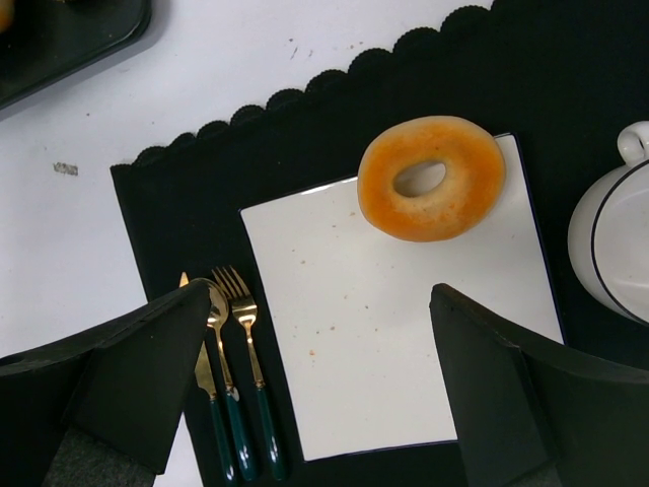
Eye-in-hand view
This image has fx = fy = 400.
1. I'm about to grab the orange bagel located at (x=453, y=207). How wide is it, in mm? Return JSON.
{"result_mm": 93}
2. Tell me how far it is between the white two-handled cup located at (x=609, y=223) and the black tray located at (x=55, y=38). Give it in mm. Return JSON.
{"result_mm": 506}
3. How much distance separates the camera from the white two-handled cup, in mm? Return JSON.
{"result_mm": 249}
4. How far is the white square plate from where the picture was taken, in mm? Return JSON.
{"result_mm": 316}
